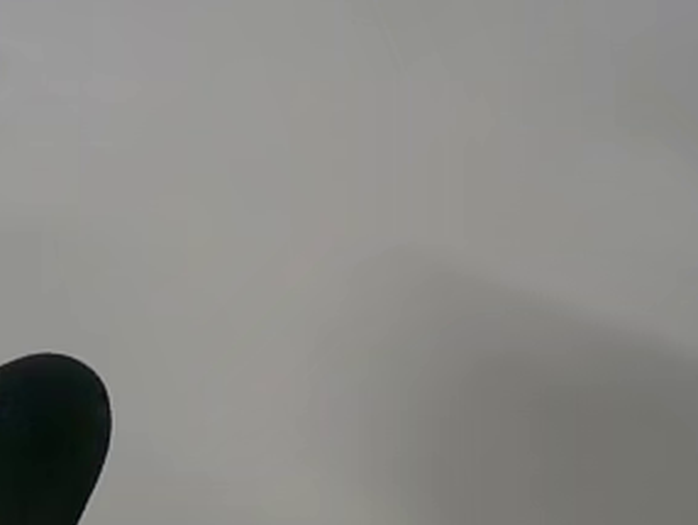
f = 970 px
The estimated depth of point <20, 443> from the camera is 8.2 centimeters.
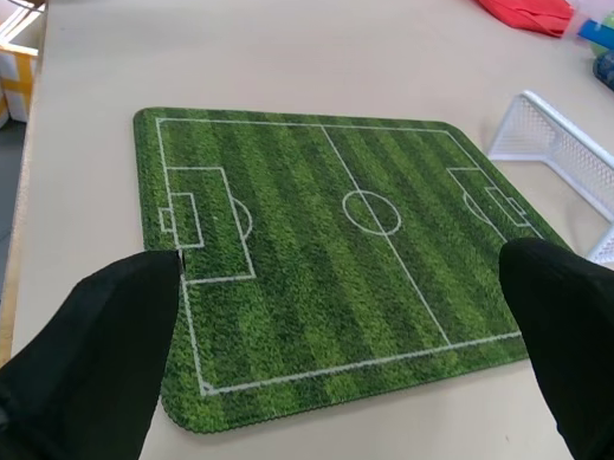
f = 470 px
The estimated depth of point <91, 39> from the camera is 33.1 centimeters.
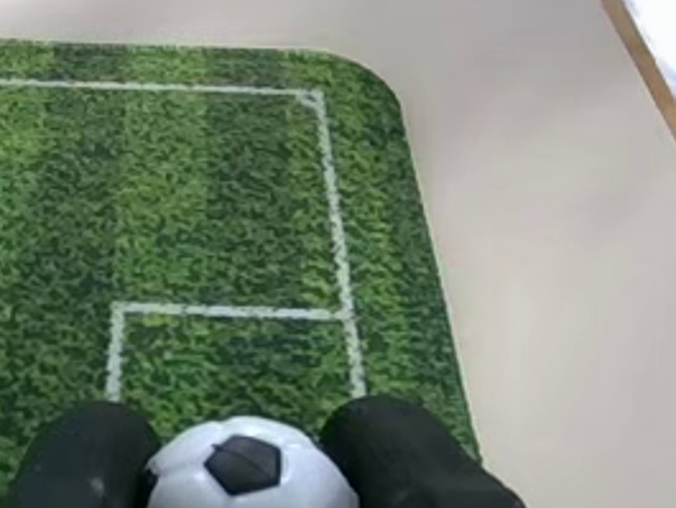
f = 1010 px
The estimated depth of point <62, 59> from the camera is 16.9 centimeters.
